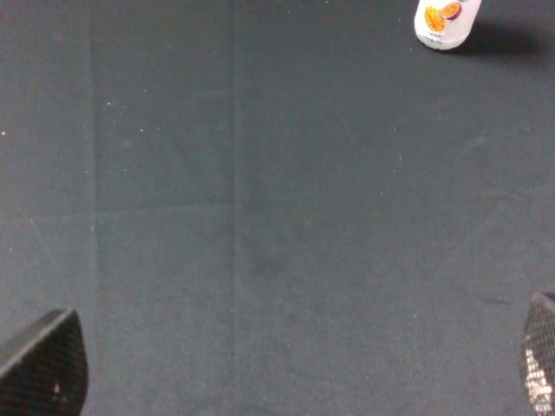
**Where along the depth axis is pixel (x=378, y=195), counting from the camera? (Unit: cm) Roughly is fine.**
roughly 40 cm

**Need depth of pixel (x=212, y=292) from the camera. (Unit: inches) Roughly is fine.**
roughly 14 in

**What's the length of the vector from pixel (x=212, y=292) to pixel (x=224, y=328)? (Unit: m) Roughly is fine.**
roughly 0.03 m

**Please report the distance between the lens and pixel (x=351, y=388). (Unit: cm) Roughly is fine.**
roughly 33 cm

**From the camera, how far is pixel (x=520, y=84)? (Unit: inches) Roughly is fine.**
roughly 18 in

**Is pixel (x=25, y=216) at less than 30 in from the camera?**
yes

